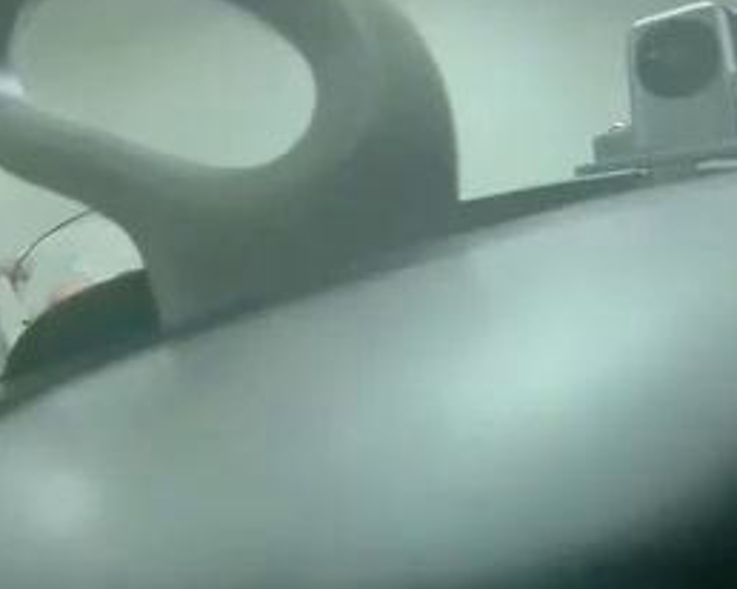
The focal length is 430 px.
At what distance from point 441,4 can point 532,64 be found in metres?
0.552

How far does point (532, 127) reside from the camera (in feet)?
6.791

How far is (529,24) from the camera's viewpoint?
207.0 centimetres

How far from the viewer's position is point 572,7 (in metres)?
2.067

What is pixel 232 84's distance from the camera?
211.0 cm

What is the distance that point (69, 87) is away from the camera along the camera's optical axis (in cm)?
213.3

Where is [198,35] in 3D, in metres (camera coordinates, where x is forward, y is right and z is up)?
(2.115, -0.880, 1.421)

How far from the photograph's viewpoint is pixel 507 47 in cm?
207.3

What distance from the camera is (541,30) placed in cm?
206.9

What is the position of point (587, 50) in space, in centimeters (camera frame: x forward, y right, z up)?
(206.2, 113.6, 130.8)

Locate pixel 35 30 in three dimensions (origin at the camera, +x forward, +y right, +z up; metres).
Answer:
(2.140, -2.029, 1.767)

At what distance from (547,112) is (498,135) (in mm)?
289

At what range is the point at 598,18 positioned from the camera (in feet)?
6.767

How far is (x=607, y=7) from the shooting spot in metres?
2.064

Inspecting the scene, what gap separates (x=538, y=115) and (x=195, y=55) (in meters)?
1.775
